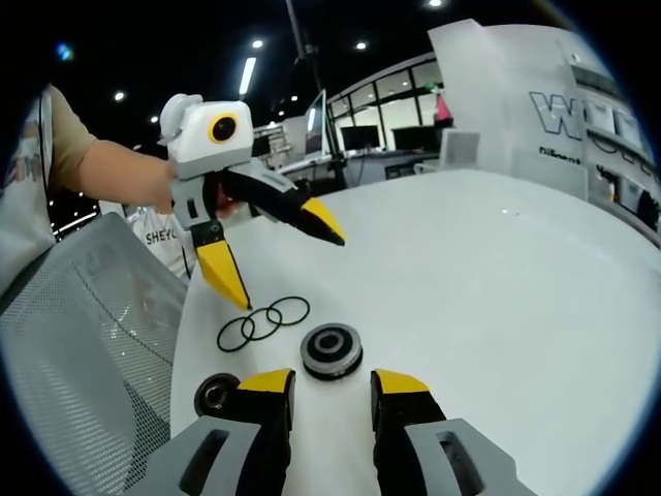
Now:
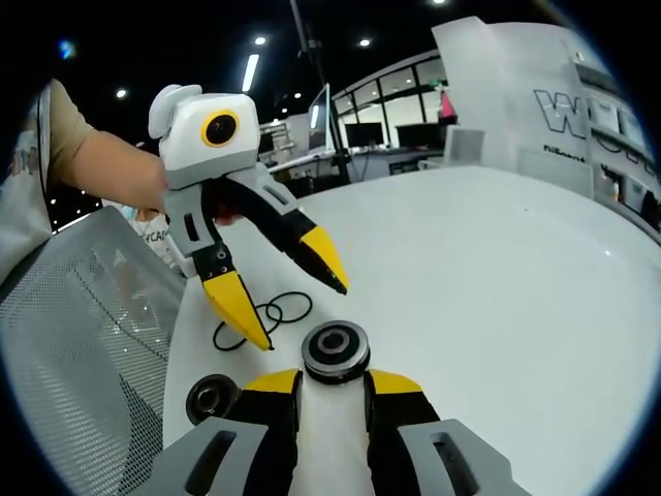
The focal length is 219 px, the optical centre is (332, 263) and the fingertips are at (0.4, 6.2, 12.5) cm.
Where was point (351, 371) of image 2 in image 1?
[345, 369]
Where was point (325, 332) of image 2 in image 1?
[322, 333]
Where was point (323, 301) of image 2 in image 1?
[320, 303]
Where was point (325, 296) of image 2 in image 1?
[323, 298]
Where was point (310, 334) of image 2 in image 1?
[308, 335]
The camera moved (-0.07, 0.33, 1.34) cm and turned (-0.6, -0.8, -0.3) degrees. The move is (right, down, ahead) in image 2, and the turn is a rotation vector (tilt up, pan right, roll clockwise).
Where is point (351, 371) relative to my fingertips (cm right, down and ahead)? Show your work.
Same point in image 1: (345, 369)
Lens distortion: small
With the camera's turn undone = (345, 369) rotated by (0.6, 0.8, 0.3) degrees = (347, 366)
Shift in y = 366 − 371 = -5 px, too small to triangulate
Estimated depth ≈ 11.6 cm
Right of the camera ≈ 1.1 cm
Down from the camera ≈ 6.3 cm
Offset = (right, down, depth) − fingertips = (1.1, 6.3, 11.6) − (0.4, 6.2, 12.5) = (0.7, 0.1, -0.9) cm
Between the fingers? yes
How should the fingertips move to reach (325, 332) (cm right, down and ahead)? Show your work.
Same point in image 1: (322, 333)
Lens distortion: small
With the camera's turn undone = (322, 333) rotated by (0.6, 0.8, 0.3) degrees = (325, 330)
Shift in y = 330 − 332 = -2 px, too small to triangulate
Estimated depth ≈ 13.5 cm
Right of the camera = (x − centre x) × depth / focal length = (325 − 332) × 13.5 / 219 = -0.4 cm
Down from the camera = (y − centre y) × depth / focal length = (332 − 263) × 13.5 / 219 = 4.3 cm
Offset = (right, down, depth) − fingertips = (-0.4, 4.3, 13.5) − (0.4, 6.2, 12.5) = (-0.8, -1.9, 1.0) cm
Between the fingers? maybe
